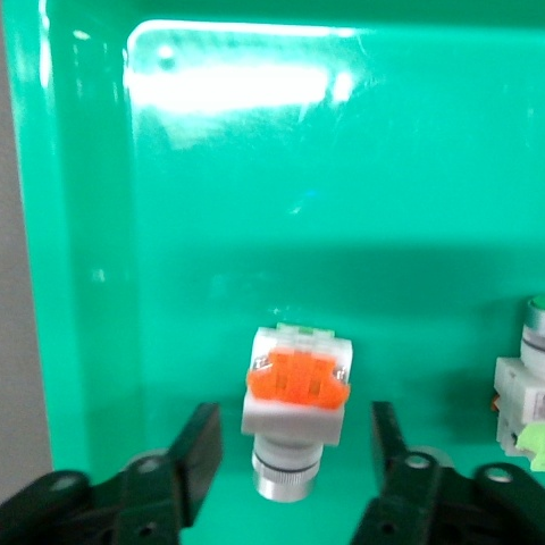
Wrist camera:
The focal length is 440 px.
[INFO] the orange-red-ended button distance from lens: 156 mm
[INFO] the orange-red-ended button - width: 19 mm
[INFO] depth reading for the green tray: 168 mm
[INFO] longest side of the orange-red-ended button: 35 mm
